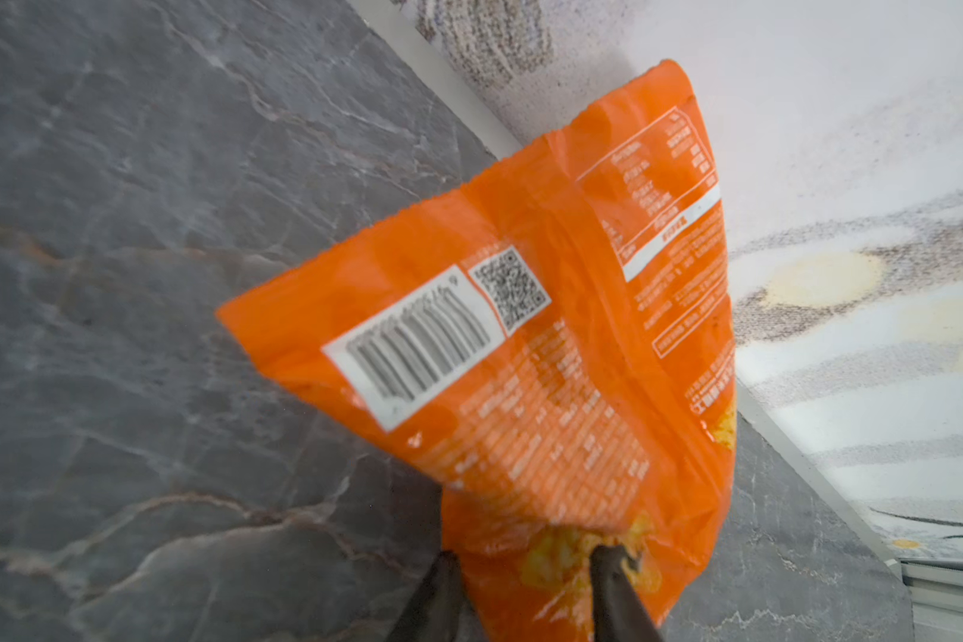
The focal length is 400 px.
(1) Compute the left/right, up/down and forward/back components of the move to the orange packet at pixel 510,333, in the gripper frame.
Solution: left by 2 mm, up by 54 mm and forward by 11 mm
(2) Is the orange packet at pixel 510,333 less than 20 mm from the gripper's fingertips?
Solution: no
